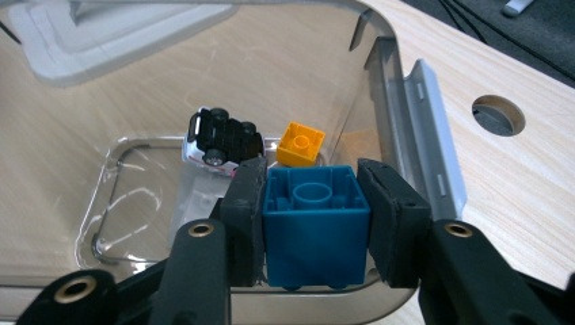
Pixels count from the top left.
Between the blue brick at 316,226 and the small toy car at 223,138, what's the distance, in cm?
I get 15.2 centimeters.

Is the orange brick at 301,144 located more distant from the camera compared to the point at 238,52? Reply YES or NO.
YES

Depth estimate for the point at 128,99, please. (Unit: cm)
Estimated at 27.5 centimeters.

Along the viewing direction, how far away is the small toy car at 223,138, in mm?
That's 220 millimeters.

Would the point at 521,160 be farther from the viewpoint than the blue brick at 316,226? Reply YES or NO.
YES

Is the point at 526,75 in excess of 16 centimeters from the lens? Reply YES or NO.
YES

